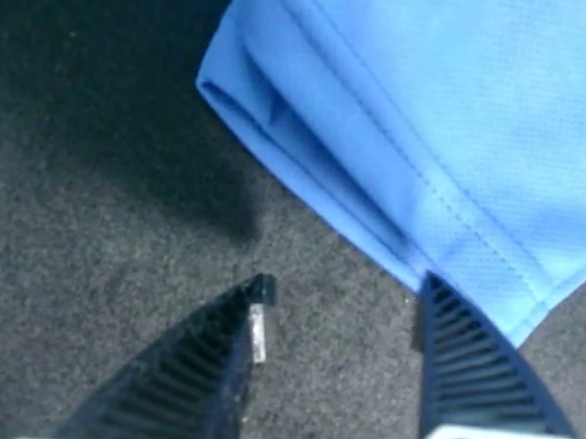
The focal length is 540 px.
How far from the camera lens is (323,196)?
0.422 ft

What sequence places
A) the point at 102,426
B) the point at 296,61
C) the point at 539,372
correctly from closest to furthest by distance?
the point at 102,426, the point at 296,61, the point at 539,372

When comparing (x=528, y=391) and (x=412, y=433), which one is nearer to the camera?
(x=528, y=391)

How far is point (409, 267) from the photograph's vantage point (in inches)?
5.24

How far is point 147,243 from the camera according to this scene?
133 mm

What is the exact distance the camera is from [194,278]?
0.446 ft

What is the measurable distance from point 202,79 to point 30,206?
5.1cm

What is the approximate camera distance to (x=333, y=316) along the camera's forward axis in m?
0.142

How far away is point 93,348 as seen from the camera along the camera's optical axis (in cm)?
14.1

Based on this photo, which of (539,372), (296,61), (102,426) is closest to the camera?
(102,426)

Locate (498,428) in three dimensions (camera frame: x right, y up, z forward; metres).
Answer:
(0.031, -0.031, 0.081)

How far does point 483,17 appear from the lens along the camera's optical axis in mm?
114

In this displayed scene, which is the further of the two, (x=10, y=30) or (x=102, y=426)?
(x=10, y=30)

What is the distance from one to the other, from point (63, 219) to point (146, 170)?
0.077 ft

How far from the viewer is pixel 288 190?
130 mm

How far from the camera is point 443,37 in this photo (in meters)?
0.113

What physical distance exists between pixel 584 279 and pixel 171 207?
10.5cm

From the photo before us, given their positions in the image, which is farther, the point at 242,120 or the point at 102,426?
the point at 242,120

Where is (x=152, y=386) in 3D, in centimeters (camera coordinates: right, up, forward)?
(-2.3, -2.8, 9.2)

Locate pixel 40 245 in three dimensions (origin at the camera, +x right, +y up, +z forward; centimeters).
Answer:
(-6.0, -0.6, 13.3)

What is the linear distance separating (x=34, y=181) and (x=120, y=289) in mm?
32

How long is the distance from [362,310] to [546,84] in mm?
70

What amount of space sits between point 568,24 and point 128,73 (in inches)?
3.84
